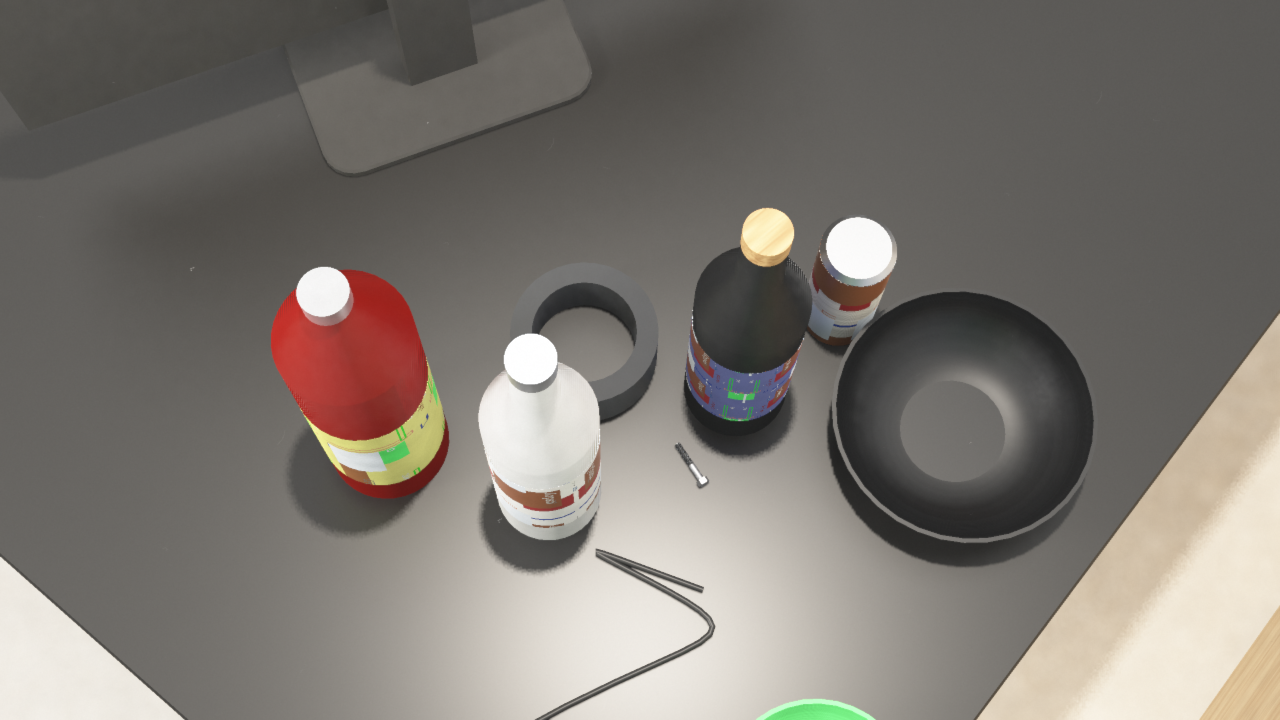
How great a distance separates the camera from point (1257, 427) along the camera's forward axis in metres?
2.263

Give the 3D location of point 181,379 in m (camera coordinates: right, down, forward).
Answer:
(-0.340, 0.014, 1.308)

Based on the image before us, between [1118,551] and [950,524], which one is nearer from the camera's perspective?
[950,524]

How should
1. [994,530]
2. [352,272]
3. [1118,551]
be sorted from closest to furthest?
1. [352,272]
2. [994,530]
3. [1118,551]

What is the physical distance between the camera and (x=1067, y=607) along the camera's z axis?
7.174 feet

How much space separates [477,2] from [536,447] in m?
0.471

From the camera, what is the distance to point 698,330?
114.6 cm

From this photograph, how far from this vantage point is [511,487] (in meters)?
1.148

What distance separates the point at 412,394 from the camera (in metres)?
1.113

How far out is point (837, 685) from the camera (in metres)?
1.244

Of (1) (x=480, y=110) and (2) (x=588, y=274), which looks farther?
(1) (x=480, y=110)

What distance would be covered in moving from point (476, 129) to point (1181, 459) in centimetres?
124.1

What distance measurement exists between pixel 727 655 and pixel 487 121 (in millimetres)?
449

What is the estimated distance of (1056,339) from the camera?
1.277m

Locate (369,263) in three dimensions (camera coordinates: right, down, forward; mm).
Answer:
(-205, -73, 1339)

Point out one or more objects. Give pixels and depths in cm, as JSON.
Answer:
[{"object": "can", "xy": [849, 277], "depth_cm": 119.8}]

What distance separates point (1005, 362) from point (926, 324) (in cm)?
6.6

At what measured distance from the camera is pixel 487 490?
1.285 m
